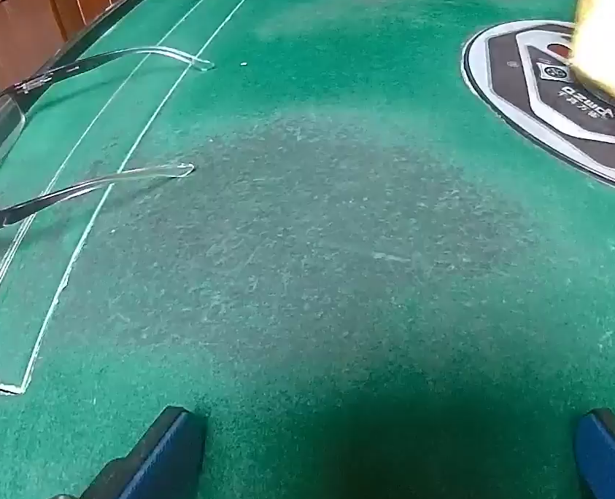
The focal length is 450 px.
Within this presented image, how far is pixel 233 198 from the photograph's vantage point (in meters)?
0.175

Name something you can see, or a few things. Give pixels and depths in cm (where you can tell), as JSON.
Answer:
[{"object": "gold-rimmed tray", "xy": [602, 5]}, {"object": "green felt table", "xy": [321, 238], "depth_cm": 15.5}]

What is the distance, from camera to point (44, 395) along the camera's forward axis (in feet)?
0.429

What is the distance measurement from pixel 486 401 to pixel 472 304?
0.032 metres

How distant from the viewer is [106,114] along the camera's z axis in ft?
0.785

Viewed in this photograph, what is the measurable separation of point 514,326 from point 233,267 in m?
0.094

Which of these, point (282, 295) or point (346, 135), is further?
point (346, 135)

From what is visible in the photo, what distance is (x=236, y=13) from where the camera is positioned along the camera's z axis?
0.312 m

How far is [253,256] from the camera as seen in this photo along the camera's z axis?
0.507 feet

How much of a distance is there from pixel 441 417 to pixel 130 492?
3.17 inches

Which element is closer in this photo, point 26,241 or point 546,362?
point 546,362

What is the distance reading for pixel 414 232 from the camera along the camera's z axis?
0.499 feet

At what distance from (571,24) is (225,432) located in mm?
338

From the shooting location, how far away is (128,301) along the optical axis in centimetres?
15.0

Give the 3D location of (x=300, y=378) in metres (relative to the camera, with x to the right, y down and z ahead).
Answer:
(-0.003, 0.036, 0.124)

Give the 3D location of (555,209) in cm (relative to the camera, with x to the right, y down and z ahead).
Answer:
(9.3, -1.6, 15.1)

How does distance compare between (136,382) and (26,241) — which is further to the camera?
(26,241)

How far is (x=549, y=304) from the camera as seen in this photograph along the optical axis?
126mm
